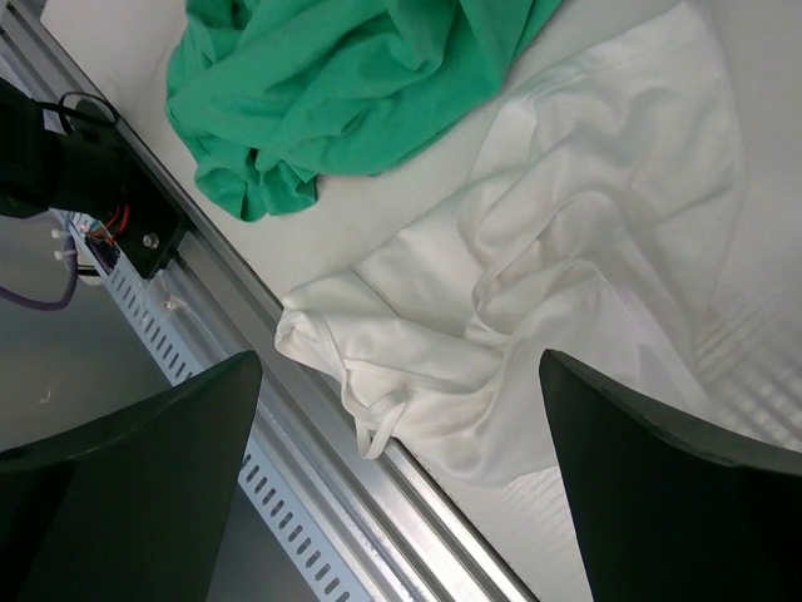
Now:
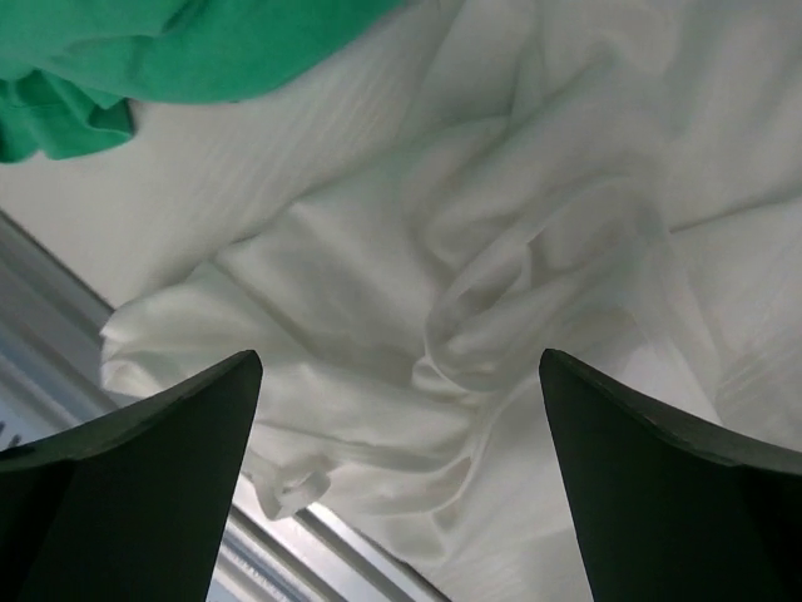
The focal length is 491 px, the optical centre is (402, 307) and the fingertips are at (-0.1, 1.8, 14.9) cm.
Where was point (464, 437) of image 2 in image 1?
[494, 370]
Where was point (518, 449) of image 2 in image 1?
[525, 366]
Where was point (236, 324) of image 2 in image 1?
[359, 300]
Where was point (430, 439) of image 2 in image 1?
[471, 371]
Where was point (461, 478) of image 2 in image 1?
[490, 397]
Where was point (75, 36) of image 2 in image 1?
[301, 137]
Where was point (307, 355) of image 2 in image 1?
[399, 318]
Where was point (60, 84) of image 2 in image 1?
[286, 171]
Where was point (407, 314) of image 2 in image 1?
[463, 290]
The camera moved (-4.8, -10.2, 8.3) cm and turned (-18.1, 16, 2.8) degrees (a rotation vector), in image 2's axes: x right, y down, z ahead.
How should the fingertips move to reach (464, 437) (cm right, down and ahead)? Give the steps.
In image 1: (494, 370)
Lens distortion: small
With the camera's turn undone = (494, 370) rotated by (18.1, -16, -2.8) degrees = (354, 211)
Shift in y = 211 - 437 = -226 px
Pixels from centre = 211 - 307 = -96 px
Depth = (focal length × move down - pixels from centre × move ahead) / shift = (491 × (-10.2) - (-96) × 8.3) / (-226) = (-5008.2 - (-796.8)) / (-226) = -4211.4 / (-226) = 18.6 cm
Right of the camera = (x - centre x) × depth / focal length = (464 - 402) × 18.6 / 491 = 2.3 cm
Down from the camera = (y - centre y) × depth / focal length = (437 - 307) × 18.6 / 491 = 4.9 cm
Offset = (right, down, depth) - fingertips = (2.3, 4.9, 18.6) - (-0.1, 1.8, 14.9) = (2.4, 3.1, 3.7) cm
If I closed now, would that point be between the fingertips? no
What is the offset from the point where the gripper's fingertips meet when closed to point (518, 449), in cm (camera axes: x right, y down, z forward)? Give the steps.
In image 1: (525, 366)
Lens distortion: small
With the camera's turn undone = (525, 366) rotated by (18.1, -16, -2.8) degrees = (384, 206)
Shift in y = 206 - 449 = -243 px
Pixels from centre = 206 - 307 = -101 px
Depth = (focal length × move down - pixels from centre × move ahead) / shift = (491 × (-10.2) - (-101) × 8.3) / (-243) = (-5008.2 - (-838.3)) / (-243) = -4169.9 / (-243) = 17.2 cm
Right of the camera = (x - centre x) × depth / focal length = (518 - 402) × 17.2 / 491 = 4.1 cm
Down from the camera = (y - centre y) × depth / focal length = (449 - 307) × 17.2 / 491 = 5.0 cm
Offset = (right, down, depth) - fingertips = (4.1, 5.0, 17.2) - (-0.1, 1.8, 14.9) = (4.2, 3.2, 2.3) cm
If I closed now, would that point be between the fingertips? no
